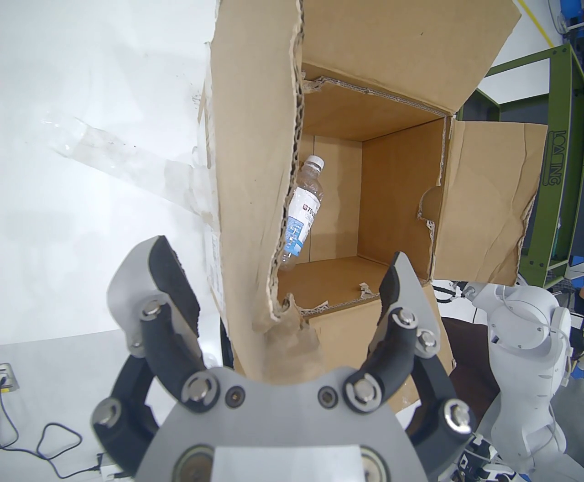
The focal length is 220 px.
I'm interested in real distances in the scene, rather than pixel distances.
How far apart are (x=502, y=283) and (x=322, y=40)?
40.1cm

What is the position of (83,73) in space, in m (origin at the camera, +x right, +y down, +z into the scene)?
(-0.234, -0.197, 0.228)

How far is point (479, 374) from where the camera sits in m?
0.666

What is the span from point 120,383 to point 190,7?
0.409m

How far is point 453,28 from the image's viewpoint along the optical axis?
0.175m

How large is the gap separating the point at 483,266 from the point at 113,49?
0.583 m

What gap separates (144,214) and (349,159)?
13.90 inches

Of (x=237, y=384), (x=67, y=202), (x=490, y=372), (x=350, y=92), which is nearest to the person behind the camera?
(x=237, y=384)

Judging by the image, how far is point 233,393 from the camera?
61 millimetres

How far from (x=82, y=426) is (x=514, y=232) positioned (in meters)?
0.710

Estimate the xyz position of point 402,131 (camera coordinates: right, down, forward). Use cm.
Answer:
(18.9, -17.8, 34.1)

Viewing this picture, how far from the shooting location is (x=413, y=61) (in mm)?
192

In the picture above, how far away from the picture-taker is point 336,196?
0.411 m

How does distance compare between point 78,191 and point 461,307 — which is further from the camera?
point 461,307

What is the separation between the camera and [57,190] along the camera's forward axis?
0.783 ft

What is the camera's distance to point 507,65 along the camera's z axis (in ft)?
2.064

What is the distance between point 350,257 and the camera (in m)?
0.447

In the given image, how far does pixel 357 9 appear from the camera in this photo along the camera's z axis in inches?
5.94

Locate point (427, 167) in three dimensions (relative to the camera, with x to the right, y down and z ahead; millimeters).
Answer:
(214, -113, 318)

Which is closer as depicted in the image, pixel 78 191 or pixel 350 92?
pixel 350 92

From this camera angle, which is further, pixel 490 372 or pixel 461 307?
pixel 461 307

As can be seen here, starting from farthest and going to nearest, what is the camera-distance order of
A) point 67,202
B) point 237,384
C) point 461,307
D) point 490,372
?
point 461,307
point 490,372
point 67,202
point 237,384

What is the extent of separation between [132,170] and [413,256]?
42.6 cm
